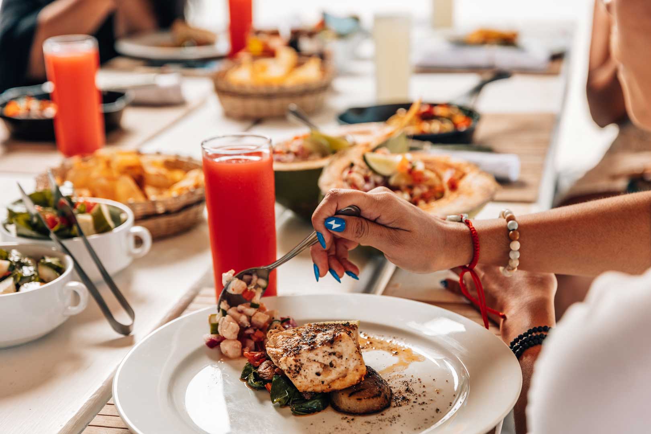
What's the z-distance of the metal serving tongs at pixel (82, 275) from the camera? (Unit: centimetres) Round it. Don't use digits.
one hundred centimetres
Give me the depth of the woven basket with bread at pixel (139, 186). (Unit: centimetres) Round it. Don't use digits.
one hundred twenty-five centimetres
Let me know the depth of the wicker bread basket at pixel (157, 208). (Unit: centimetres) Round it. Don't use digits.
one hundred seventeen centimetres
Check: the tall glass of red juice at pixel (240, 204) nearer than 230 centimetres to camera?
yes
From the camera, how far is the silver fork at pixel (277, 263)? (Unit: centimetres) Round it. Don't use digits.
ninety-seven centimetres
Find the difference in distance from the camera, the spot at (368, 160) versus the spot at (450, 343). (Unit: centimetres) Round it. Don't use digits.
twenty-two centimetres
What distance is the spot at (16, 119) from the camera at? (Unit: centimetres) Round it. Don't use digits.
one hundred fifty-two centimetres
